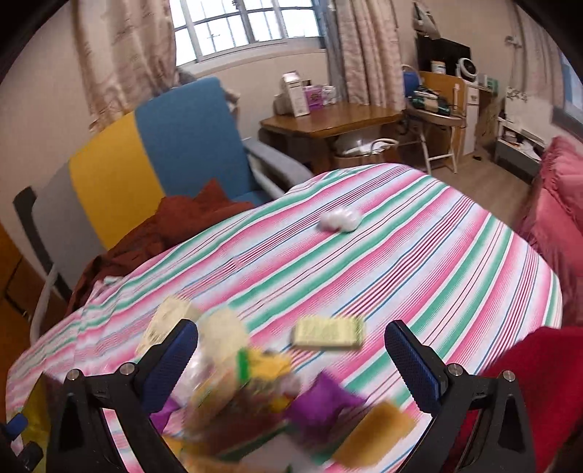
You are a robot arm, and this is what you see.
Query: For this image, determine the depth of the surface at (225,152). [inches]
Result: 32.5 inches
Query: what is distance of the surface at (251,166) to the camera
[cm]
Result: 91.0 centimetres
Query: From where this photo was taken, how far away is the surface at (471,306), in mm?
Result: 218 millimetres
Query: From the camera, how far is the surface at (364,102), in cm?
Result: 108.3 centimetres
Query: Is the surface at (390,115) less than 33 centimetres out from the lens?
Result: no
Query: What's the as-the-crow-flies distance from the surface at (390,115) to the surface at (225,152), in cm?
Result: 74.3 centimetres
